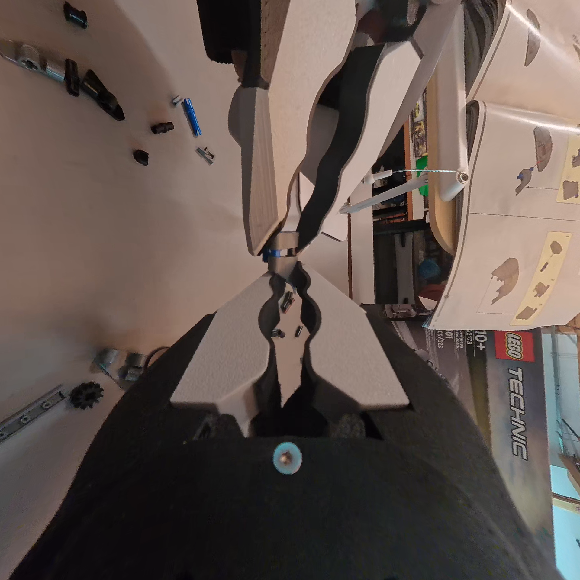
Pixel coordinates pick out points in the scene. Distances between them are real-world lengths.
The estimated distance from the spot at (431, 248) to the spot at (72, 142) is 54.9 in.
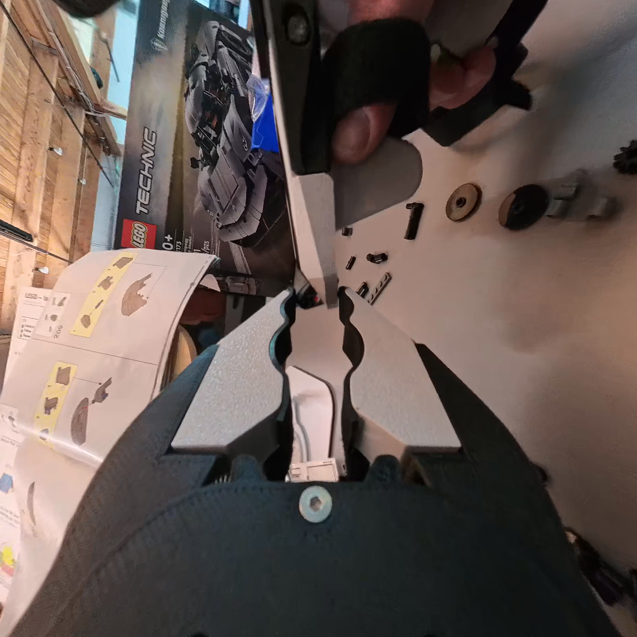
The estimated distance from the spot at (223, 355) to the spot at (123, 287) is 11.7 in.
